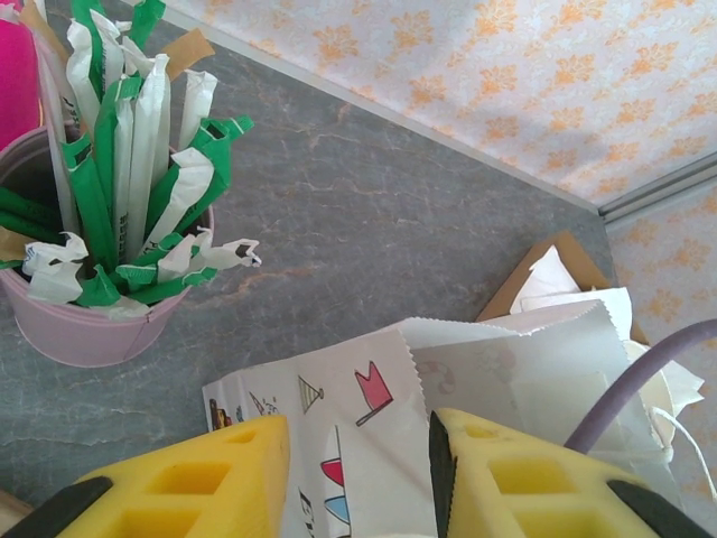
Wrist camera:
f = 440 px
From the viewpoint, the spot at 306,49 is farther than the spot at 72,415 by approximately 9.3 in.
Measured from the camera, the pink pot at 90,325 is 8.4 in away.
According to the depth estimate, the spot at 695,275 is 28.5 in from the camera.
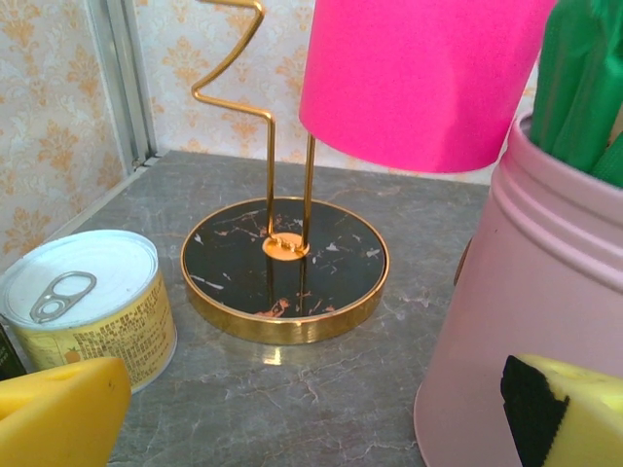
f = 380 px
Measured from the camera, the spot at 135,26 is 17.8 in away.
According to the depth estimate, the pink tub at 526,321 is 4.6 in from the camera.
